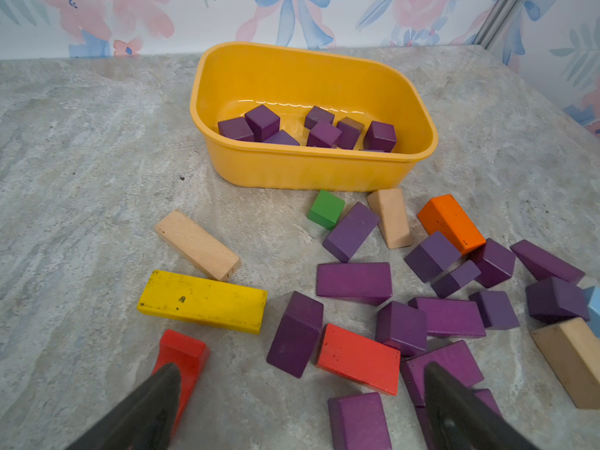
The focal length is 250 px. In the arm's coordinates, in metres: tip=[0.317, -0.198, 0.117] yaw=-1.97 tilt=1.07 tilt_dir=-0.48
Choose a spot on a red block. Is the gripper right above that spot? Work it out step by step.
Red block: pixel (354, 357)
Spot straight below the gripper: (281, 390)
Gap right in the image: about 0.051 m
Gap up in the image: about 0.020 m
Image right, in the arm's axes = (cos(yaw), sin(yaw)) = (cos(-1.97), sin(-1.97)) = (-0.389, -0.921)
Image up, in the arm's axes = (-sin(yaw), cos(yaw)) = (0.921, -0.389)
Move = gap right * image right + gap up * image up = 0.051 * (-0.389, -0.921) + 0.020 * (0.921, -0.389) = (-0.001, -0.055) m
New position = tip + move = (0.317, -0.198) + (-0.001, -0.055) = (0.316, -0.253) m
Distance to move = sqrt((-0.001)^2 + (-0.055)^2) = 0.055 m
Lined up (within 0.02 m)? 0.055 >= 0.02, so no
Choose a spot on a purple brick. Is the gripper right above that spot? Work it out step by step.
Purple brick: pixel (296, 338)
Spot straight below the gripper: (281, 390)
Gap right in the image: about 0.007 m
Gap up in the image: about 0.029 m
Image right, in the arm's axes = (cos(yaw), sin(yaw)) = (cos(-1.97), sin(-1.97)) = (-0.389, -0.921)
Image up, in the arm's axes = (-sin(yaw), cos(yaw)) = (0.921, -0.389)
Move = gap right * image right + gap up * image up = 0.007 * (-0.389, -0.921) + 0.029 * (0.921, -0.389) = (0.024, -0.018) m
New position = tip + move = (0.317, -0.198) + (0.024, -0.018) = (0.341, -0.216) m
Distance to move = sqrt(0.024^2 + (-0.018)^2) = 0.030 m
Lined up (within 0.02 m)? 0.030 >= 0.02, so no
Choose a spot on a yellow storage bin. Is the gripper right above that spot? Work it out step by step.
Yellow storage bin: pixel (246, 75)
Spot straight below the gripper: (281, 390)
Gap right in the image: about -0.061 m
Gap up in the image: about 0.306 m
Image right, in the arm's axes = (cos(yaw), sin(yaw)) = (cos(-1.97), sin(-1.97)) = (-0.389, -0.921)
Image up, in the arm's axes = (-sin(yaw), cos(yaw)) = (0.921, -0.389)
Move = gap right * image right + gap up * image up = -0.061 * (-0.389, -0.921) + 0.306 * (0.921, -0.389) = (0.306, -0.063) m
New position = tip + move = (0.317, -0.198) + (0.306, -0.063) = (0.623, -0.261) m
Distance to move = sqrt(0.306^2 + (-0.063)^2) = 0.312 m
Lined up (within 0.02 m)? 0.312 >= 0.02, so no
